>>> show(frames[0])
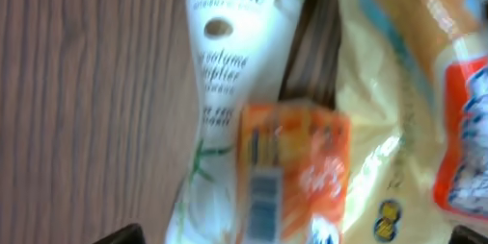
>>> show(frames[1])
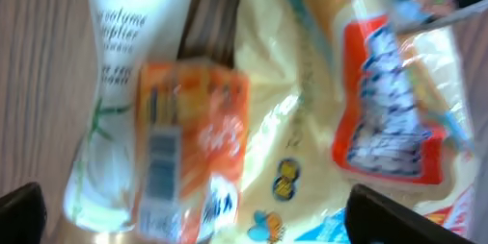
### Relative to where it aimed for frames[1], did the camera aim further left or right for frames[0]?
left

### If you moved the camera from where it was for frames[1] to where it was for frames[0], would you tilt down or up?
up

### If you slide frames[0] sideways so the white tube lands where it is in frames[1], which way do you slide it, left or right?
left

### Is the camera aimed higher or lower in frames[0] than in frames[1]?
higher

